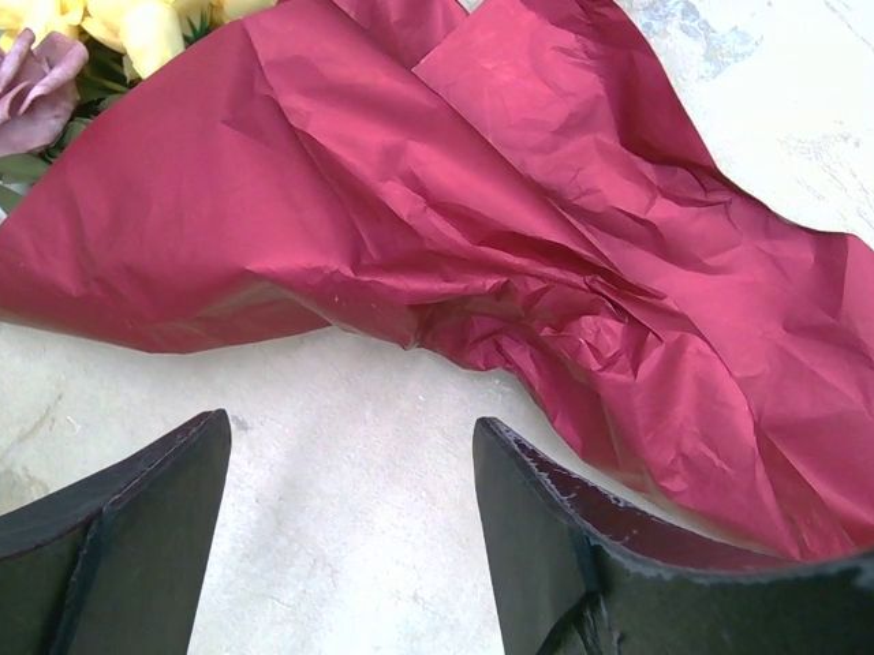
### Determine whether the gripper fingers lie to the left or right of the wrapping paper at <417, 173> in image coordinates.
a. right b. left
b

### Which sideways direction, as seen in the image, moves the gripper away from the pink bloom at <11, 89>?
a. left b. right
b

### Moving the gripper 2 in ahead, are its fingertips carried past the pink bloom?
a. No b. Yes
a

